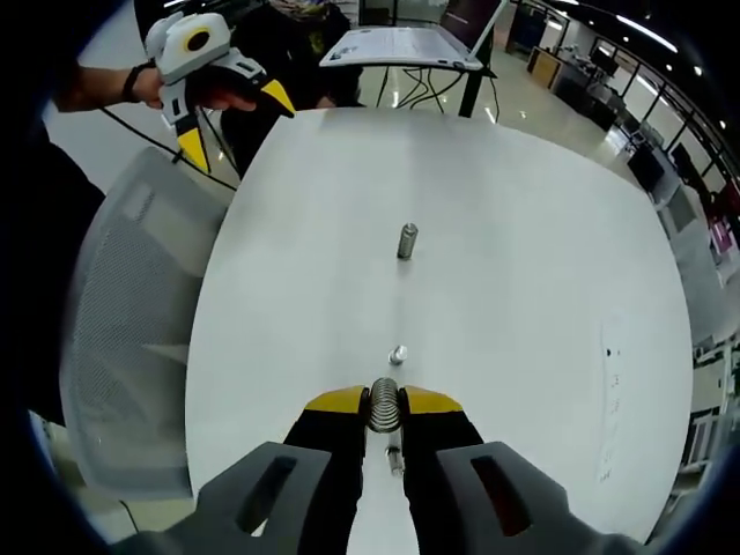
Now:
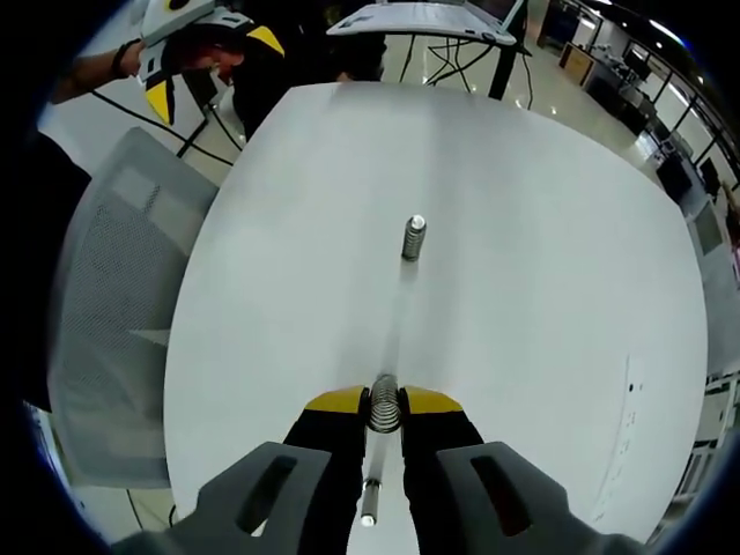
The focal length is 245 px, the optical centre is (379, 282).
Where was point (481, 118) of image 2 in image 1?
[455, 135]
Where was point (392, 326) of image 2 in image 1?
[395, 314]
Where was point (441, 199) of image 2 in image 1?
[424, 209]
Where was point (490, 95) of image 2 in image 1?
[461, 113]
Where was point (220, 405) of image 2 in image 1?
[245, 402]
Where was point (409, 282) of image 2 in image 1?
[403, 281]
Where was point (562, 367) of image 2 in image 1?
[543, 338]
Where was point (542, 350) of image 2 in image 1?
[523, 325]
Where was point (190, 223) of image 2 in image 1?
[200, 242]
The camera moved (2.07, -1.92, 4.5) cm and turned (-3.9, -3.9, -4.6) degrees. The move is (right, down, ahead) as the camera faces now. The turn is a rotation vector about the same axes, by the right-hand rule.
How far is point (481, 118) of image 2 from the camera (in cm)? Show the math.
Same point in image 1: (455, 135)
Lens distortion: too large to triangulate
Depth ≈ 30.2 cm
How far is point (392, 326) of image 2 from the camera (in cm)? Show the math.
Same point in image 1: (395, 314)
Lens distortion: small
With the camera's turn undone = (395, 314) rotated by (3.9, 3.9, 4.6) degrees = (410, 299)
Shift in y = 299 - 326 = -27 px
Pixels from centre = 299 - 282 = 17 px
Depth = (focal length * move down - pixels from centre * move ahead) / shift = (245 * (-1.92) - 17 * 4.5) / (-27) = (-470.4 - 76.5) / (-27) = -546.9 / (-27) = 20.3 cm
